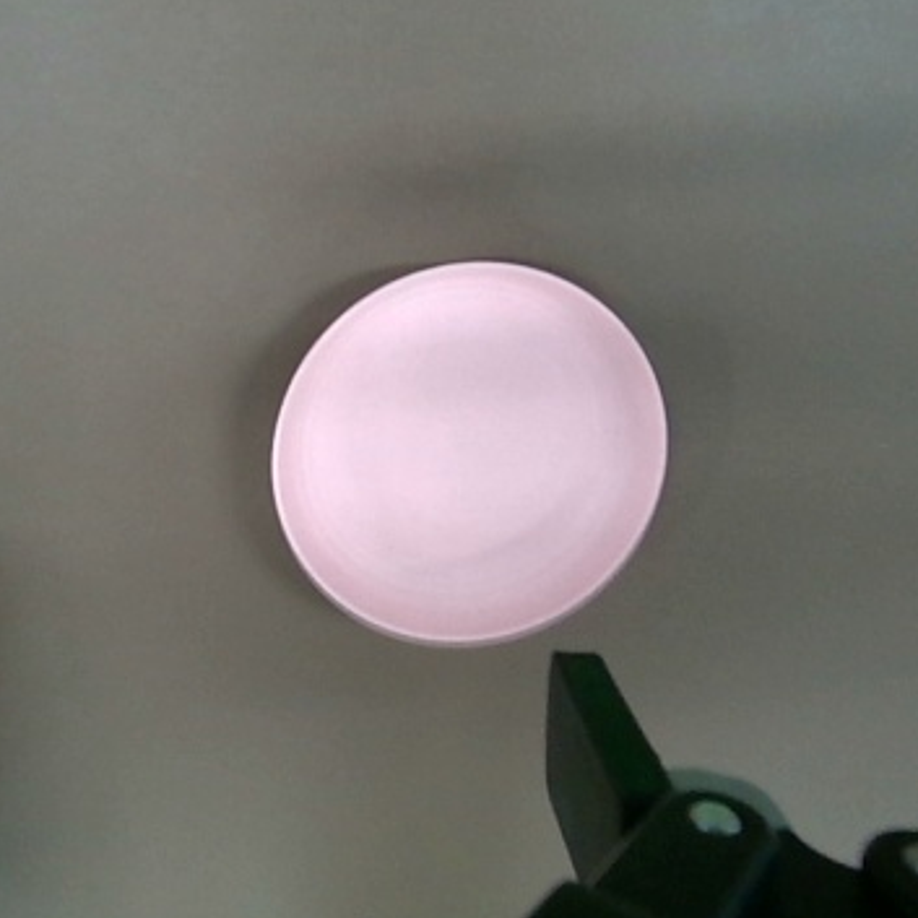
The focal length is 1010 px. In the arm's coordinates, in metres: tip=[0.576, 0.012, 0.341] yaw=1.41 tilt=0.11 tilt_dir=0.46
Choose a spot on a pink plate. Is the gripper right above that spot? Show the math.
Pink plate: at (474, 453)
Where the gripper would land: (253, 333)
Gap right in the picture ≈ 0.113 m
Gap up in the picture ≈ -0.068 m
Picture right, in the arm's axes = (cos(yaw), sin(yaw)) = (cos(1.41), sin(1.41)) = (0.160, 0.987)
Picture up, in the arm's axes = (-sin(yaw), cos(yaw)) = (-0.987, 0.160)
Move = gap right × picture right + gap up × picture up = 0.113 × (0.160, 0.987) + (-0.068) × (-0.987, 0.160) = (0.085, 0.101) m
Target = tip + move = (0.576, 0.012) + (0.085, 0.101) = (0.661, 0.113) m
Distance to move = √(0.085² + 0.101²) = 0.132 m
Lined up (within 0.02 m)? 0.132 ≥ 0.02, so no
